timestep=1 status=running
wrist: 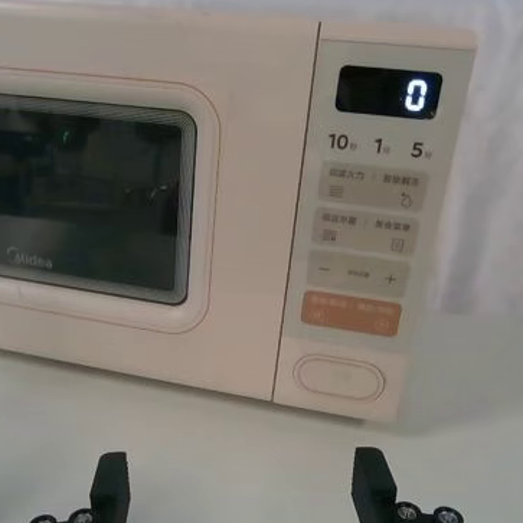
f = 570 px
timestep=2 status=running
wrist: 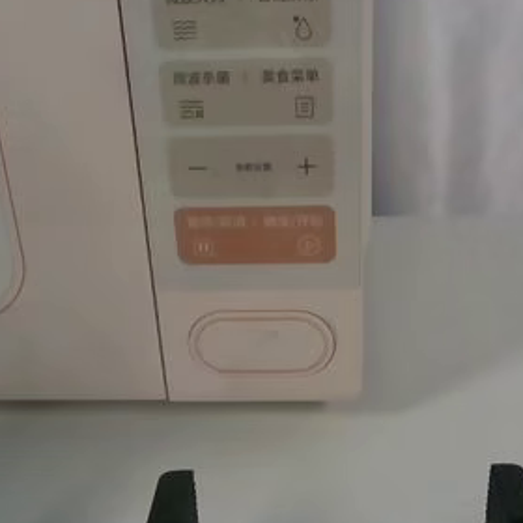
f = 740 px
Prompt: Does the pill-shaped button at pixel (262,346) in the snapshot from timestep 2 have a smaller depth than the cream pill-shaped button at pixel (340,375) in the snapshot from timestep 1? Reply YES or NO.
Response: YES.

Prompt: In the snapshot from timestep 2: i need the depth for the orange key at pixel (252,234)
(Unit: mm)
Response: 274

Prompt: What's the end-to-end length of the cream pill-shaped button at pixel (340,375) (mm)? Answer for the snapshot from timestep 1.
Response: 59

